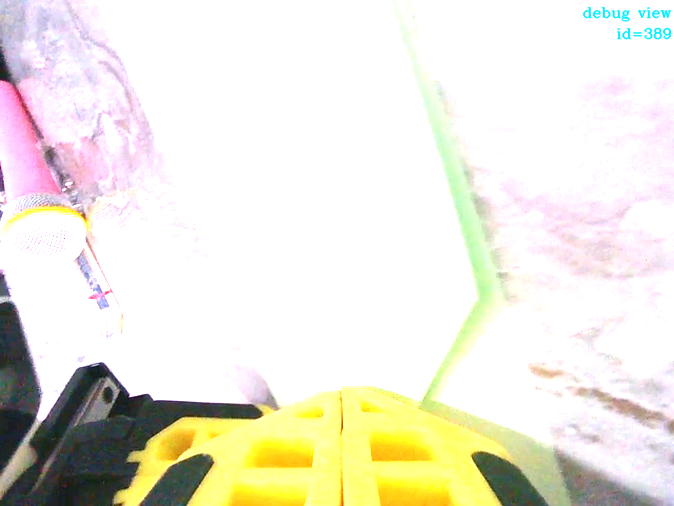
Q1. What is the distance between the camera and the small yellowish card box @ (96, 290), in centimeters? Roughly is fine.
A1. 32

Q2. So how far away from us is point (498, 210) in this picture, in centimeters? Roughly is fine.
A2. 6

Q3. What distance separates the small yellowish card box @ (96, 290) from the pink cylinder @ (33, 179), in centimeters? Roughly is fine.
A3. 9

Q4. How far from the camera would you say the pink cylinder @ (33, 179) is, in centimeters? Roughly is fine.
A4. 30

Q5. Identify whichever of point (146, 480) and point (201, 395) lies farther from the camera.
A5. point (201, 395)

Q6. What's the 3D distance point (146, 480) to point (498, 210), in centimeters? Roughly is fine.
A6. 11

